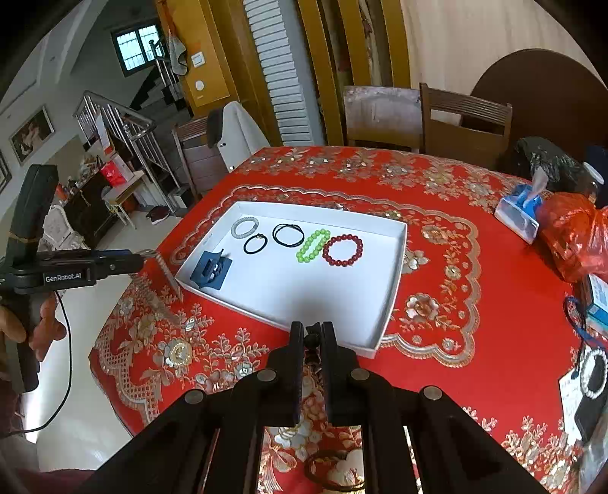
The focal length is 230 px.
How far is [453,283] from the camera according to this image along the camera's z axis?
0.292m

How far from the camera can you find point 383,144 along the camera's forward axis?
916 millimetres

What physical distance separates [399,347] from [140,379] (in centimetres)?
39.4

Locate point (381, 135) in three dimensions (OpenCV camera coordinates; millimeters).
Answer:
(330, -594, 875)

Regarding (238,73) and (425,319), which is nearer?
(425,319)

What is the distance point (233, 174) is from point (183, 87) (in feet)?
3.203

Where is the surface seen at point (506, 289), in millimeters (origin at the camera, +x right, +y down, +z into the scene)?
(306, 30, 262)

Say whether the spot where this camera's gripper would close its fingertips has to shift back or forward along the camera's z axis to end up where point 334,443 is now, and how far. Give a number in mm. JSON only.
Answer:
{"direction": "forward", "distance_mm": 73}

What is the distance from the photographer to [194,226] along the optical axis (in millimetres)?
500

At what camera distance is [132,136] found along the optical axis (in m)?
1.383

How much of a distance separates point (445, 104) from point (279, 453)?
106.5 cm

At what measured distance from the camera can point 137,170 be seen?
200.2 centimetres

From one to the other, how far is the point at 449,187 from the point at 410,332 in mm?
357

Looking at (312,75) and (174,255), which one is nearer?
(174,255)

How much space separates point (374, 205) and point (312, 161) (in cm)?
25.9

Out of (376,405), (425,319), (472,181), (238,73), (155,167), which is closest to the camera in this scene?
(376,405)

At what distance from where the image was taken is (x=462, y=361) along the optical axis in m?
0.224

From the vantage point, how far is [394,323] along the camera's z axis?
277 millimetres

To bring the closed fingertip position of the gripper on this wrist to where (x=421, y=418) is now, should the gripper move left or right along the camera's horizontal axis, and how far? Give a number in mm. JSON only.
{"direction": "right", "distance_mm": 35}

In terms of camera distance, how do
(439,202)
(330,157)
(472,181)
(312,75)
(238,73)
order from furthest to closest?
(312,75), (238,73), (330,157), (472,181), (439,202)

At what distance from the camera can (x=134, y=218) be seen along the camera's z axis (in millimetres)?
2377

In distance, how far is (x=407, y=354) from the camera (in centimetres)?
25.0

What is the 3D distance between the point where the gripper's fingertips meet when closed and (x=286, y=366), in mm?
46

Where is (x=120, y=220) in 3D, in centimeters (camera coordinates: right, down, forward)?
(-264.7, -69.7, 250.3)

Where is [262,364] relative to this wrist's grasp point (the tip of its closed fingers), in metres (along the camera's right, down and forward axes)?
(-0.057, 0.084, 0.147)

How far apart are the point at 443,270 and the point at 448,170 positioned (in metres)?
0.334

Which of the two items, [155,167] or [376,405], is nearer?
[376,405]
